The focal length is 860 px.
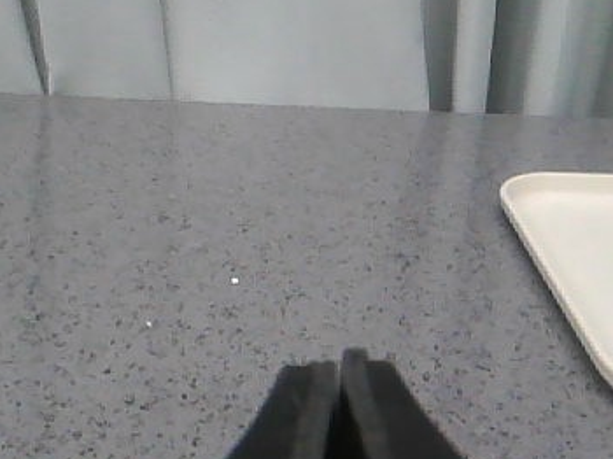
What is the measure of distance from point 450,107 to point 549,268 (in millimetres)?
286

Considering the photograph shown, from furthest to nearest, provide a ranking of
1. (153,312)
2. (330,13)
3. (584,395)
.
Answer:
1. (330,13)
2. (153,312)
3. (584,395)

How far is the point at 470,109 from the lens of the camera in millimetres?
628

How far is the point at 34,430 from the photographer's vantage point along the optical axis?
280 mm

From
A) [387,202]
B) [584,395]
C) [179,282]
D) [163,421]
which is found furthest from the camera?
[387,202]

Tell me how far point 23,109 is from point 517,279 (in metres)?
0.357

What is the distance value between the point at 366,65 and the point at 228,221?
226 millimetres

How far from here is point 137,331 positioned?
0.334 metres

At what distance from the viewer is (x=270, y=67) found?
61.0 centimetres

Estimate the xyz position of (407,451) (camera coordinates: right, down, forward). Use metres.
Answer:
(0.010, 0.022, 0.086)

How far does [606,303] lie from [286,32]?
1.054 feet

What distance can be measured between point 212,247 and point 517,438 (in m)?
0.176

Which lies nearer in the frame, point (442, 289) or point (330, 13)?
point (442, 289)

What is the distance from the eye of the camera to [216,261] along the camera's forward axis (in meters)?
0.390

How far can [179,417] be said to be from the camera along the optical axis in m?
0.287

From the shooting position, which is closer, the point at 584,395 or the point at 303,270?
the point at 584,395

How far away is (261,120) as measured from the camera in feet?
1.919

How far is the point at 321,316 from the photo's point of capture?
35.0 cm

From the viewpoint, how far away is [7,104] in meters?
0.592

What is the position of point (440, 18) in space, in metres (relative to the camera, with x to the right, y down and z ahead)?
(0.095, -0.149, 0.608)

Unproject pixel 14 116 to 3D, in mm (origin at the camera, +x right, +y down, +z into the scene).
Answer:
(-189, -73, 569)

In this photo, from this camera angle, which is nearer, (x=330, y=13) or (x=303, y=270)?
(x=303, y=270)

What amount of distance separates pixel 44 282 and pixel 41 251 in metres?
0.031
